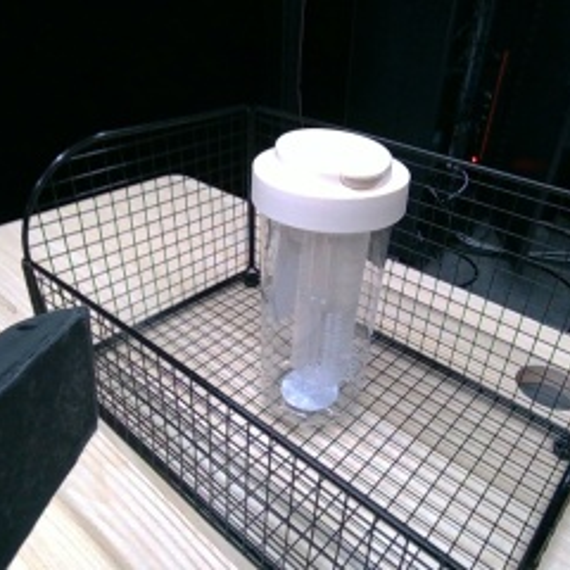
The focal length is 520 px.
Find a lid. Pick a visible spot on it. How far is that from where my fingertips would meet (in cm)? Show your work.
Where the fingertips would meet: at (332, 315), depth ≈ 11.2 cm
Lid: at (331, 181), depth ≈ 25.3 cm
Ahead = object depth - fingertip depth = 25.3 - 11.2 = 14.1 cm
Right of the fingertips ≈ 1.1 cm
Down from the fingertips ≈ -5.7 cm
Distance = √(ahead² + right² + down²) = √(14.1² + 1.1² + (-5.7)²) = 15.2 cm
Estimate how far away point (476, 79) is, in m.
1.770
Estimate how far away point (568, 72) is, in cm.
139.6
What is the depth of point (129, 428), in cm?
33.8
